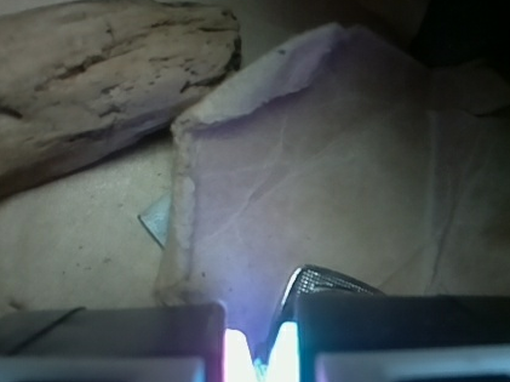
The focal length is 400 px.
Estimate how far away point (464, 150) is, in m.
0.080
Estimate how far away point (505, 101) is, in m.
0.075
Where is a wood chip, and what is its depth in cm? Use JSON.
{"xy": [47, 95], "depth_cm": 5.3}
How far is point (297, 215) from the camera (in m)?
0.076
